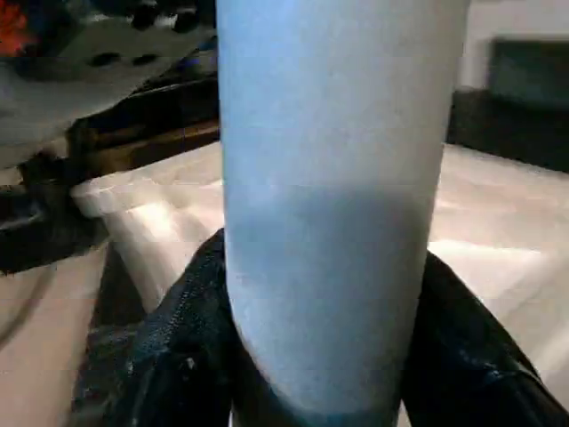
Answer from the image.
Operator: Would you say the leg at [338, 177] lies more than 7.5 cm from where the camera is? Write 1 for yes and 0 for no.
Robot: 0
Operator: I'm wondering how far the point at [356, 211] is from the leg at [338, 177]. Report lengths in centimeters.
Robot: Roughly 0.7 cm in a straight line.
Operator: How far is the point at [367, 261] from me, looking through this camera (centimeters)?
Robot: Depth: 6.4 cm.
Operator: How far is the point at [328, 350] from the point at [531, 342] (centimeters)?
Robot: Just about 21.5 cm.
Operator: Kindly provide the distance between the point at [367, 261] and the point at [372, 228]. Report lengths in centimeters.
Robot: It's about 0.6 cm.
